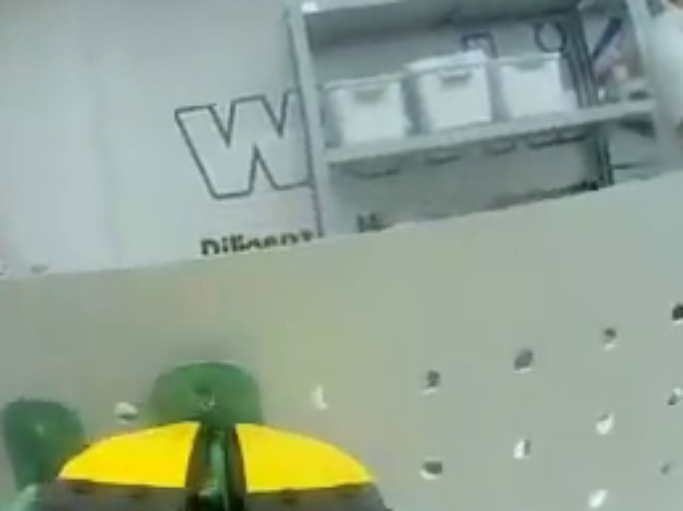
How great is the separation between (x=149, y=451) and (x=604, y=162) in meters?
2.957

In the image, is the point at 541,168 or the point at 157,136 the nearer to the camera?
the point at 157,136

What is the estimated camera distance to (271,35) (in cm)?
251.3

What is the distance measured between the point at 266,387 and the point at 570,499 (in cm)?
9.8

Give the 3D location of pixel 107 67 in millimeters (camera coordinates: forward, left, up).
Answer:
(2446, 1127, 912)

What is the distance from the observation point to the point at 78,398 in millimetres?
131

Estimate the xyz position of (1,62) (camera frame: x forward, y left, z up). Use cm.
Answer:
(225.6, 164.9, 92.8)

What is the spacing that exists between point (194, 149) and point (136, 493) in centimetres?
257.8

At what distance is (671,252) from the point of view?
0.459ft

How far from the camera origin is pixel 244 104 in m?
2.524

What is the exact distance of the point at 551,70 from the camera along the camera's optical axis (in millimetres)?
2077

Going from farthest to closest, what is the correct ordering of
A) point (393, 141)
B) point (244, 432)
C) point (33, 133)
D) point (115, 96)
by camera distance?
point (115, 96), point (33, 133), point (393, 141), point (244, 432)

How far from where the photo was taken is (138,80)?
2463 millimetres

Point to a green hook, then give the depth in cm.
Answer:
(205, 398), 12.4 cm

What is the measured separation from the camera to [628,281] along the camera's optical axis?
140mm

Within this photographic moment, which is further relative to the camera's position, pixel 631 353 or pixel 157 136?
pixel 157 136

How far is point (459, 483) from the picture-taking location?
142 mm

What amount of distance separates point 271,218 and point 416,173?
710 mm
